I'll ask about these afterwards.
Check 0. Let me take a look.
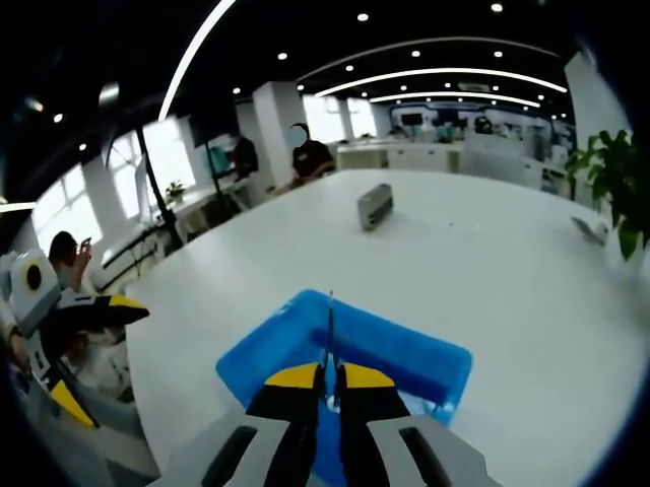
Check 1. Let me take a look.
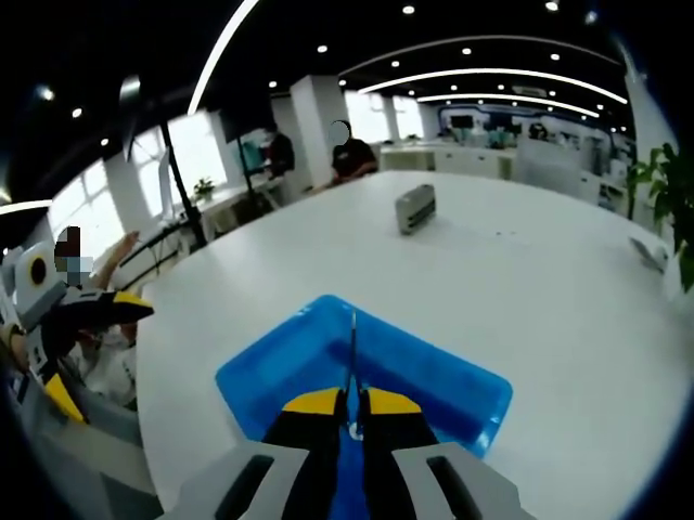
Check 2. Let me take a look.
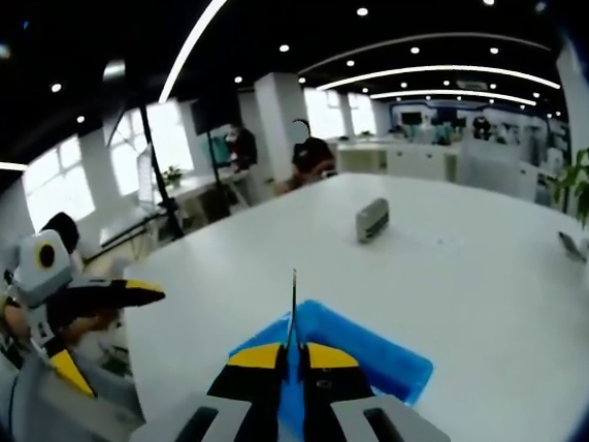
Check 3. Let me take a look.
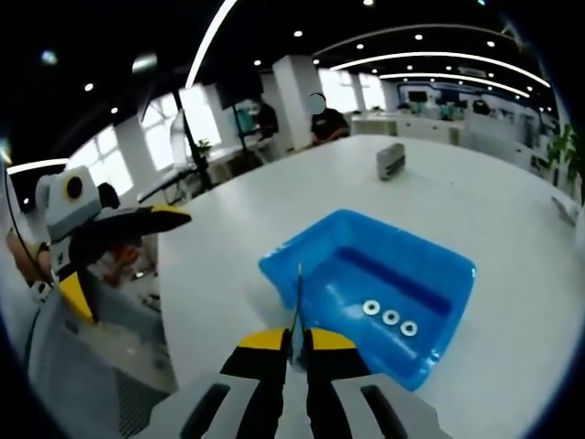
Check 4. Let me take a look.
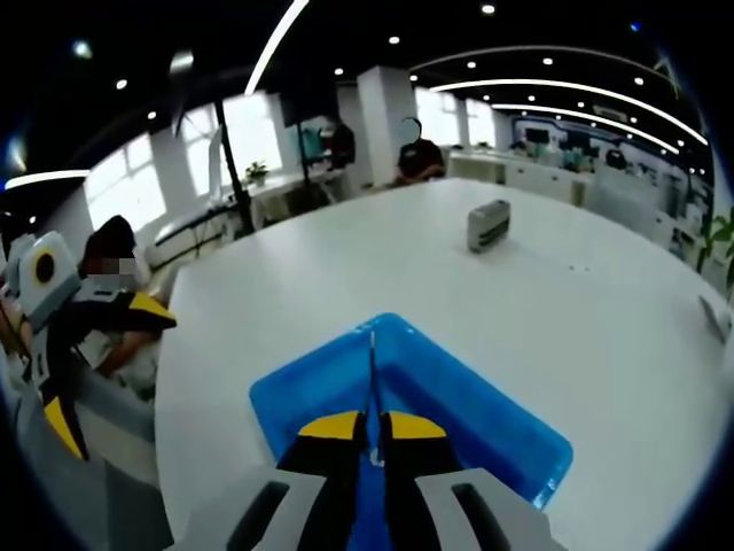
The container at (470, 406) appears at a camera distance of 0.13 metres.
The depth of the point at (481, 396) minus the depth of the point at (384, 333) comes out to -0.06 metres.
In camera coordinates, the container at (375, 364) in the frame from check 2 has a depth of 0.18 metres.
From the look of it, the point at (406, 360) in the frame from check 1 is 0.15 metres from the camera.
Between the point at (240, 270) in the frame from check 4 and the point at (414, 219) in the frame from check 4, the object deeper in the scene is the point at (414, 219) in the frame from check 4.
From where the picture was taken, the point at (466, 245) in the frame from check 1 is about 0.34 metres away.
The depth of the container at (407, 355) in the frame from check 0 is 0.15 metres.
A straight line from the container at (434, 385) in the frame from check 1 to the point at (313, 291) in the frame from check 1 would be 0.20 metres long.
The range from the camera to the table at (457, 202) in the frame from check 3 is 0.27 metres.
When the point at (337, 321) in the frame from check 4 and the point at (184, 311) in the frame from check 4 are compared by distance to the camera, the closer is the point at (337, 321) in the frame from check 4.
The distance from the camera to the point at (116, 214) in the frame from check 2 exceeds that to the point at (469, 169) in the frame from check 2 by 1.84 metres.
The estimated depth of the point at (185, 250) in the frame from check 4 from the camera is 3.09 metres.
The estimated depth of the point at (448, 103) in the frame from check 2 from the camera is 3.64 metres.
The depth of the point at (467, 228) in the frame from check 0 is 0.36 metres.
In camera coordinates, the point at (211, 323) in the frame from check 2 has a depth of 0.30 metres.
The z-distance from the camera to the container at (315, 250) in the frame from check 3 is 0.22 metres.
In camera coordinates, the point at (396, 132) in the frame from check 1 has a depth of 4.94 metres.
